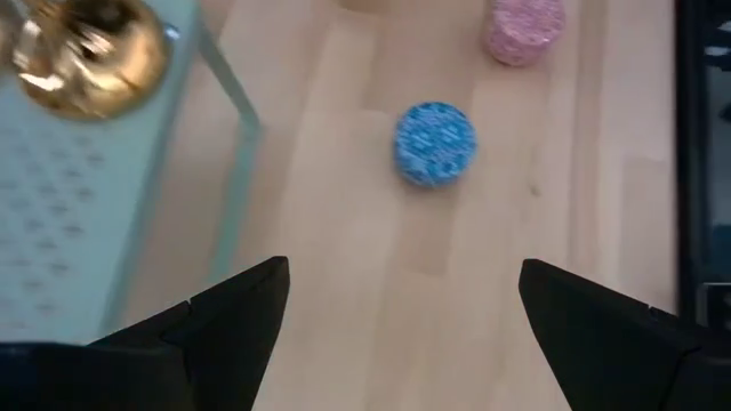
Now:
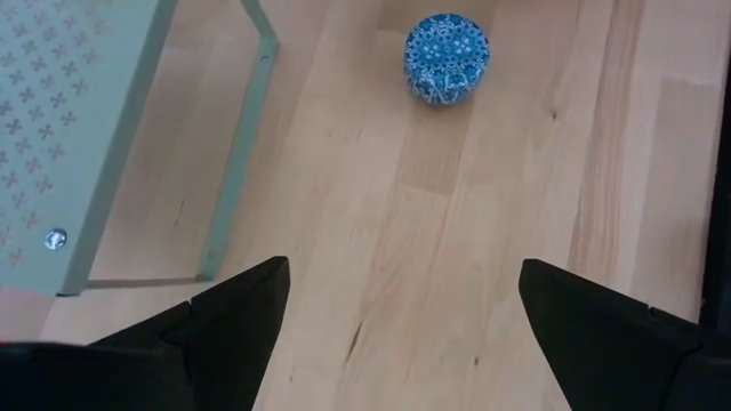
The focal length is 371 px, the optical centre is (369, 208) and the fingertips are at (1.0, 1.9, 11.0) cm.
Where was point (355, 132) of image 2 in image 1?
[346, 215]
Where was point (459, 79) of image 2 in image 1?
[450, 167]
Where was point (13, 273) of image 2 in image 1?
out of view
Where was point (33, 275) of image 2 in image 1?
out of view
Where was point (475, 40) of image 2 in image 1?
[462, 129]
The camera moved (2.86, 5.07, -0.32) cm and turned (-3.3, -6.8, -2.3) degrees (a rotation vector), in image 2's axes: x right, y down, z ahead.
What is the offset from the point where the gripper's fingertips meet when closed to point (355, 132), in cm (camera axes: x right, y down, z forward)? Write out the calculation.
In image 1: (346, 215)
Lens distortion: small
Without the rotation = (346, 215) rotated by (3.3, 6.8, 2.3) degrees = (390, 194)
Parallax in y = 194 − 132 = 62 px
Pixels from centre = 194 − 208 = -14 px
Depth = (focal length × move down − pixels from centre × move ahead) ÷ parallax = (371 × 5.07 − (-14) × (-0.32)) ÷ 62 = (1880.97 − 4.48) ÷ 62 = 1876.49 ÷ 62 = 30.3 cm
Right of the camera = (x − centre x) × depth ÷ focal length = (355 − 369) × 30.3 ÷ 371 = -1.1 cm
Down from the camera = (y − centre y) × depth ÷ focal length = (132 − 208) × 30.3 ÷ 371 = -6.2 cm
Offset = (right, down, depth) − fingertips = (-1.1, -6.2, 30.3) − (1.0, 1.9, 11.0) = (-2.1, -8.1, 19.3) cm
Between the fingers? no
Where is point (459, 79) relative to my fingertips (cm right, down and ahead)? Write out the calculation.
In image 1: (450, 167)
Lens distortion: small
Without the rotation = (450, 167) rotated by (3.3, 6.8, 2.3) degrees = (501, 148)
Parallax in y = 148 − 79 = 69 px
Pixels from centre = 148 − 208 = -60 px
Depth = (focal length × move down − pixels from centre × move ahead) ÷ parallax = (371 × 5.07 − (-60) × (-0.32)) ÷ 69 = (1880.97 − 19.2) ÷ 69 = 1861.77 ÷ 69 = 27.0 cm
Right of the camera = (x − centre x) × depth ÷ focal length = (459 − 369) × 27.0 ÷ 371 = 6.5 cm
Down from the camera = (y − centre y) × depth ÷ focal length = (79 − 208) × 27.0 ÷ 371 = -9.4 cm
Offset = (right, down, depth) − fingertips = (6.5, -9.4, 27.0) − (1.0, 1.9, 11.0) = (5.5, -11.3, 16.0) cm
Between the fingers? no
